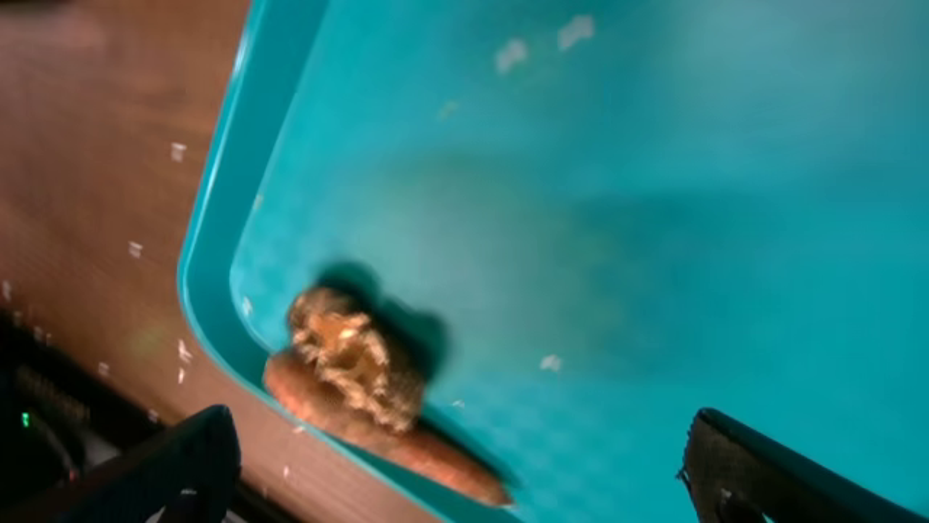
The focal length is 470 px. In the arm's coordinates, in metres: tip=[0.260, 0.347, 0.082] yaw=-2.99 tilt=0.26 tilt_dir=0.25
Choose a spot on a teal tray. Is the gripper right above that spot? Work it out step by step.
Teal tray: at (607, 179)
Spot straight below the gripper: (523, 252)
Offset right in the image ≈ 0.026 m
Offset up in the image ≈ 0.029 m
Image right, in the arm's axes = (cos(yaw), sin(yaw)) = (cos(-2.99), sin(-2.99)) = (-0.989, -0.151)
Image up, in the arm's axes = (-sin(yaw), cos(yaw)) = (0.151, -0.989)
Move = offset right × image right + offset up × image up = 0.026 × (-0.989, -0.151) + 0.029 × (0.151, -0.989) = (-0.021, -0.033) m
Target = tip + move = (0.260, 0.347) + (-0.021, -0.033) = (0.239, 0.314) m
Length of the move = √((-0.021)² + (-0.033)²) = 0.039 m
Lined up (within 0.02 m)? 0.039 ≥ 0.02, so no
